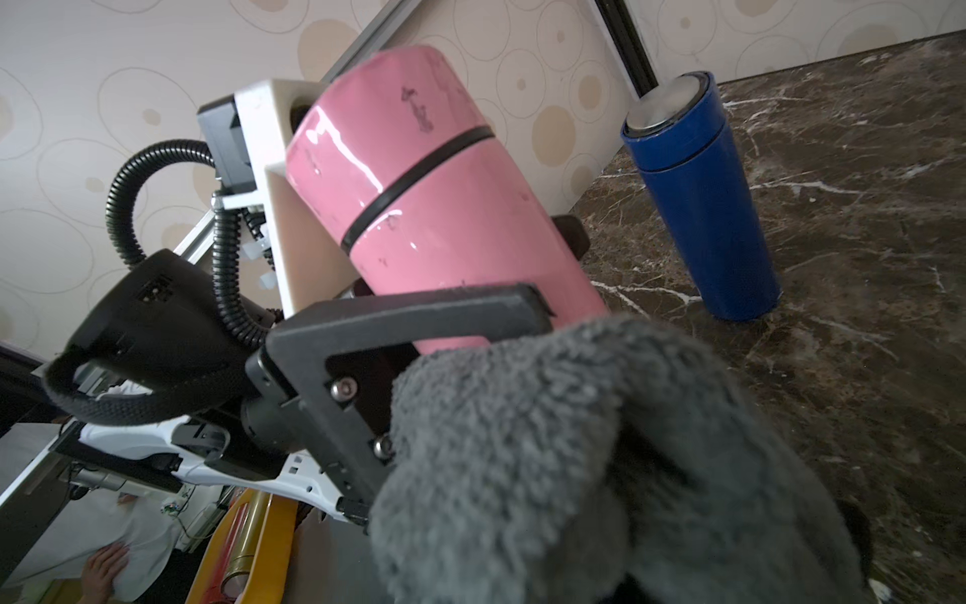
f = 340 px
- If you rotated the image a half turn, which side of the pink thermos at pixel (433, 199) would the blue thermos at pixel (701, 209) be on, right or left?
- Left
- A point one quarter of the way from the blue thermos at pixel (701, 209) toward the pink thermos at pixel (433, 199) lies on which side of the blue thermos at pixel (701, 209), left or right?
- Left
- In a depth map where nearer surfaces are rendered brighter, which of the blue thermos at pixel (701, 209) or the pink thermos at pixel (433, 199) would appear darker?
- The blue thermos
